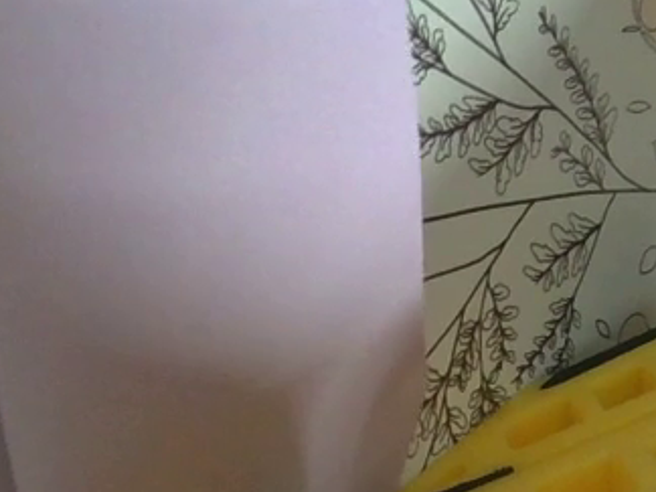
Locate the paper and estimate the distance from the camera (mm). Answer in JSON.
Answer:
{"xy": [146, 150], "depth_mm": 79}

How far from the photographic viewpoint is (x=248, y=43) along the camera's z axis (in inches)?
3.29

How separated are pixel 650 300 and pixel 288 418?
7.8cm

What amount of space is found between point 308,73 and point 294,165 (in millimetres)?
10

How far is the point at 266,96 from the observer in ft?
0.28

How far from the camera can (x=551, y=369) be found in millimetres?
124

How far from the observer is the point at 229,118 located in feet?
0.27

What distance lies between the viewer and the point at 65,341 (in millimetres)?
77

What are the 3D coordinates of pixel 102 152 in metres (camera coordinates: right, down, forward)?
(-0.022, -0.009, 0.076)

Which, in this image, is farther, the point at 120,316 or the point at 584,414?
the point at 584,414

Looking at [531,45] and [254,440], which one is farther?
[531,45]

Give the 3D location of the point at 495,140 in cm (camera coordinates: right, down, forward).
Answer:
(2.4, -1.5, 11.2)

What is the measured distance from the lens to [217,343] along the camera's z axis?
85mm

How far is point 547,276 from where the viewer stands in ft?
0.40

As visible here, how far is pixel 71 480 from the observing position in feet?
0.26

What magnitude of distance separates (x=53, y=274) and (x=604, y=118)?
0.294ft

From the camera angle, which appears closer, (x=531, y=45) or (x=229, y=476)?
(x=229, y=476)

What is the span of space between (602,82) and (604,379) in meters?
0.05
